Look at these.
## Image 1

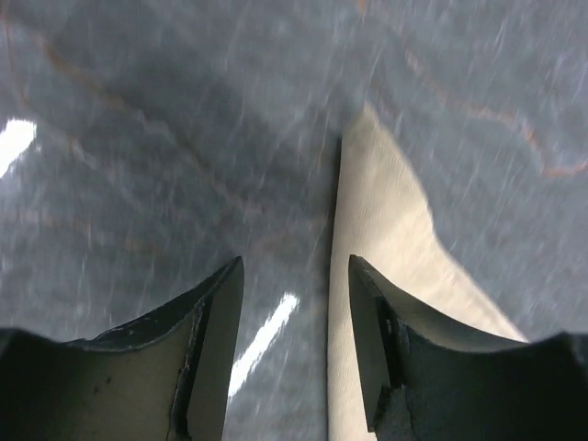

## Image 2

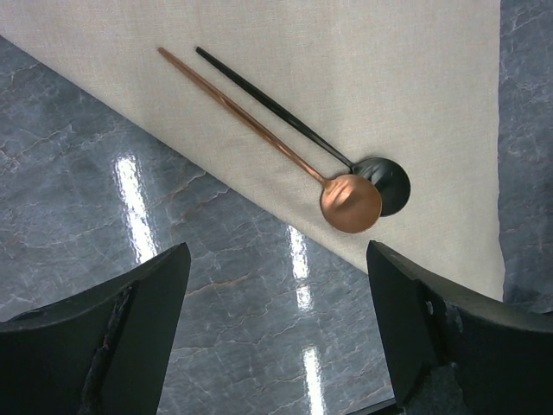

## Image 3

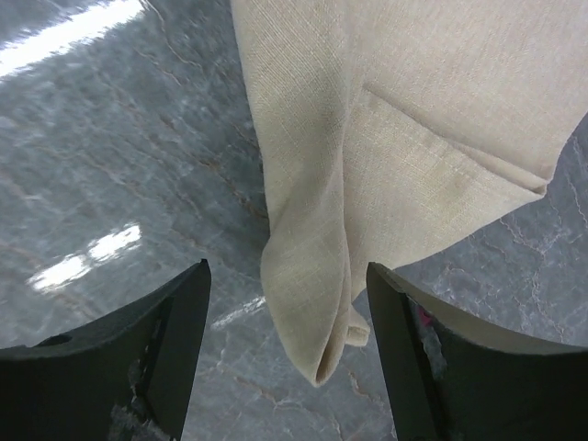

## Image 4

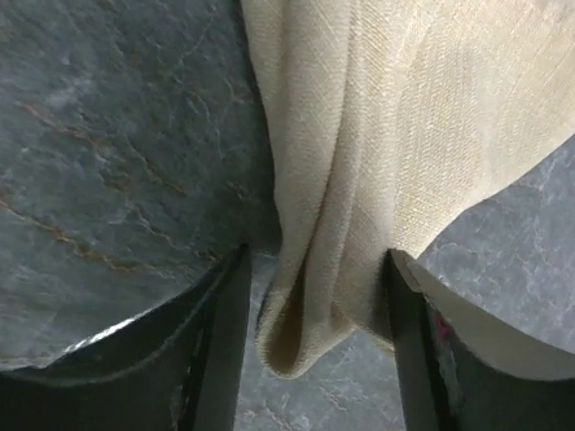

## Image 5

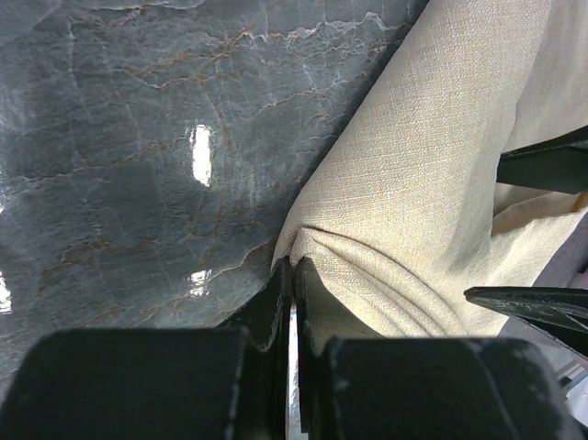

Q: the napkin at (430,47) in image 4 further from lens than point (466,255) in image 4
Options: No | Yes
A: No
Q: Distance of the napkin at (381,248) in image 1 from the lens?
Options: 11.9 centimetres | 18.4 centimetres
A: 18.4 centimetres
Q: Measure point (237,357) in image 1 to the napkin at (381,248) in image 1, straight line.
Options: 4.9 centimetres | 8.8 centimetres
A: 8.8 centimetres
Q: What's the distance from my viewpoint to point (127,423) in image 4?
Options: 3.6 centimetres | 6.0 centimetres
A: 6.0 centimetres
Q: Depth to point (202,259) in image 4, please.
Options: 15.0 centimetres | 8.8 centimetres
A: 15.0 centimetres
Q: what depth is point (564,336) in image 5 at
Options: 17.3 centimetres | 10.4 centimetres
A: 17.3 centimetres
